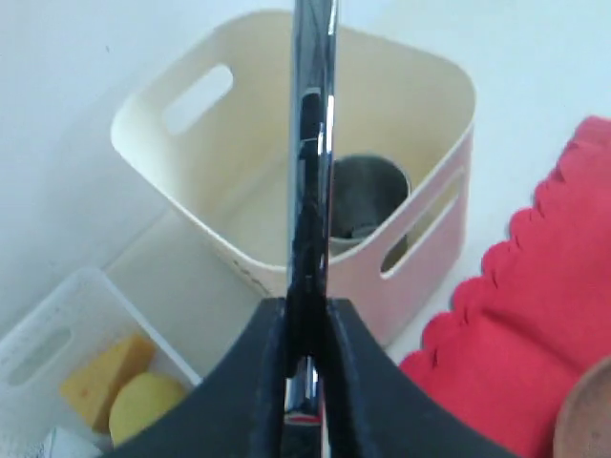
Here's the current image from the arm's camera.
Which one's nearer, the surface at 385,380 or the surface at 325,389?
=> The surface at 385,380, I think.
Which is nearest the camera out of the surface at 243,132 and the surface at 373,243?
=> The closer one is the surface at 373,243.
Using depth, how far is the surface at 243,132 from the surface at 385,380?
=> Just about 39.8 cm.
